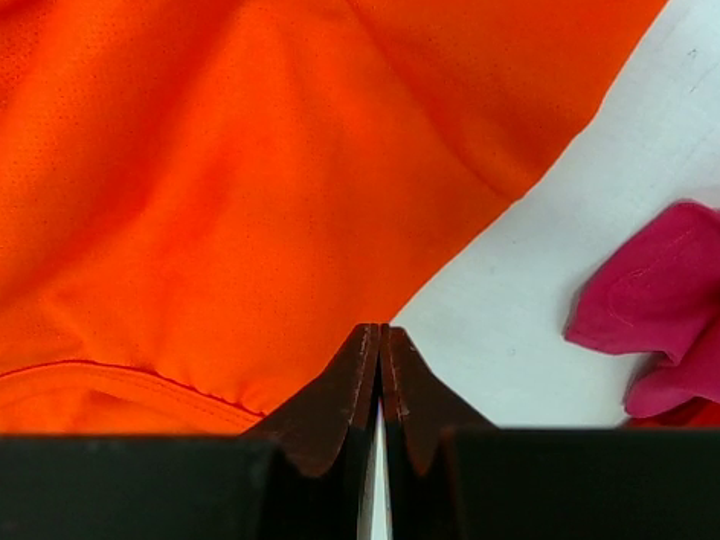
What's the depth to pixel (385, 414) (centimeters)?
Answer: It's roughly 9.3cm from the lens.
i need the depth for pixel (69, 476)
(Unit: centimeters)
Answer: It's about 3.3cm away.
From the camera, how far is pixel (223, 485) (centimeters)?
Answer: Pixel (223, 485) sits about 3.2cm away.
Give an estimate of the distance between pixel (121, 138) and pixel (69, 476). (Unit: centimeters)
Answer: About 15.8cm, straight-line.
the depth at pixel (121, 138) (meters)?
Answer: 0.174m from the camera.
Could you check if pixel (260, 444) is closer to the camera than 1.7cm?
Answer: No
